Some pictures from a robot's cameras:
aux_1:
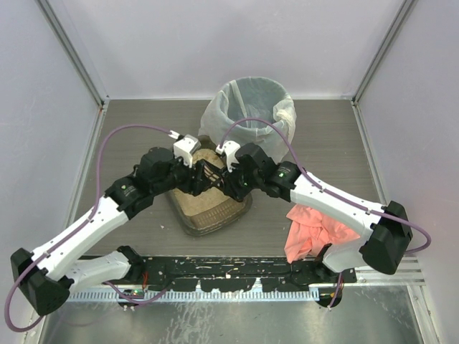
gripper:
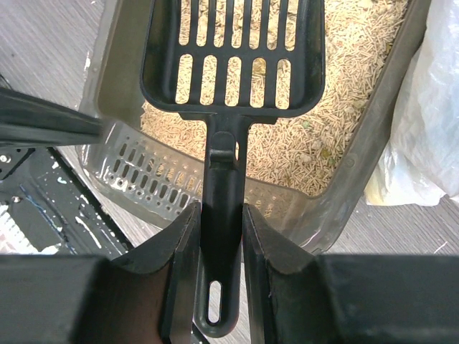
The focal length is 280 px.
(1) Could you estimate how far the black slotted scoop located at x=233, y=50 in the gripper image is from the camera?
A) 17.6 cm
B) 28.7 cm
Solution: A) 17.6 cm
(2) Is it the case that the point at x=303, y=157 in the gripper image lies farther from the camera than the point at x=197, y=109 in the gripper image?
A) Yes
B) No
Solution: A) Yes
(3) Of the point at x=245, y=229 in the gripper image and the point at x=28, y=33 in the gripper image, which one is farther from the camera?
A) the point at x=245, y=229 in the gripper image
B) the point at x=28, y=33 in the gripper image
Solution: B) the point at x=28, y=33 in the gripper image
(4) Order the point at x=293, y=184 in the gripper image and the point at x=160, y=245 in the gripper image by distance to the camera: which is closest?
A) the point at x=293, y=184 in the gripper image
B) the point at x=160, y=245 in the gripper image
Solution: B) the point at x=160, y=245 in the gripper image
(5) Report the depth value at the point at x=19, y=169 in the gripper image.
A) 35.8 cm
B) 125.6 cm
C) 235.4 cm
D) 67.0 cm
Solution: A) 35.8 cm
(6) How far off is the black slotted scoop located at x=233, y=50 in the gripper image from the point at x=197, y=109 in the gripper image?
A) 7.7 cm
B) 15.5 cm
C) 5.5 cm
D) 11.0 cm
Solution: C) 5.5 cm
